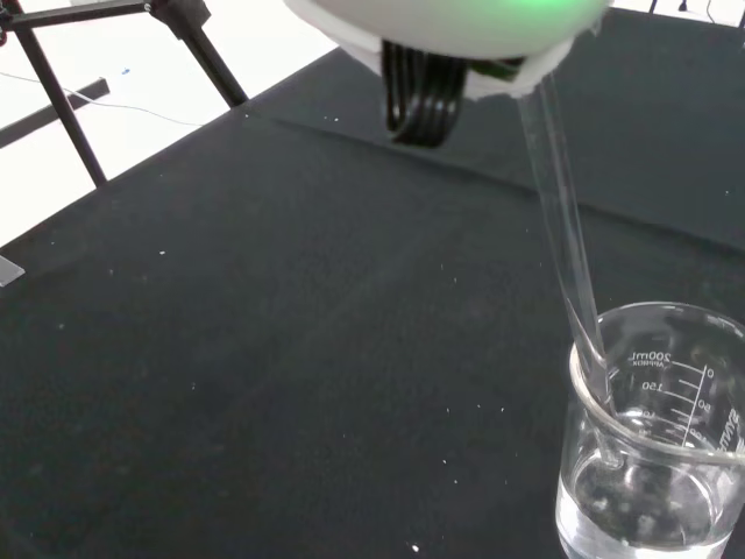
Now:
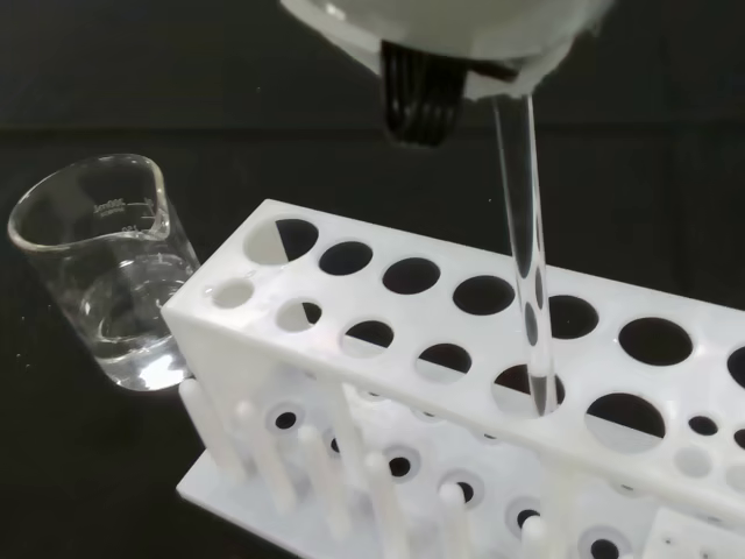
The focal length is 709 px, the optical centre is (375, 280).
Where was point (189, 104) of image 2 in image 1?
[638, 188]
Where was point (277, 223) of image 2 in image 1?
out of view
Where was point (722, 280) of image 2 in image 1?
out of view
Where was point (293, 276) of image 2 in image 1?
out of view
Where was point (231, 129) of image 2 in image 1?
[696, 239]
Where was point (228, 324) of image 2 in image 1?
out of view
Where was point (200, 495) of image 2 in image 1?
out of view
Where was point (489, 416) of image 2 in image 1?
out of view
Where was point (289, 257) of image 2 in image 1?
out of view
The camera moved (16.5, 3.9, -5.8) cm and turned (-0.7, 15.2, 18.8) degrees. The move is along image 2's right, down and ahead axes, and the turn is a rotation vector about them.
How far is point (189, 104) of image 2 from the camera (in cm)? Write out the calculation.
In image 1: (638, 188)
Lens distortion: small
With the camera's turn undone = (638, 188) rotated by (0.7, -15.2, -18.8) degrees = (400, 138)
Disparity in x = 400 − 189 = 211 px
Pixels from centre = 400 − 375 = 25 px
Depth = (focal length × move right − pixels from centre × move ahead) / disparity = (709 × 16.5 − 25 × (-5.8)) / 211 = (11698.5 − (-145)) / 211 = 11843.5 / 211 = 56.1 cm
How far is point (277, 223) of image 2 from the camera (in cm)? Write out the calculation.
In image 1: out of view, so can't triangulate
Depth by eye ≈ 30.6 cm
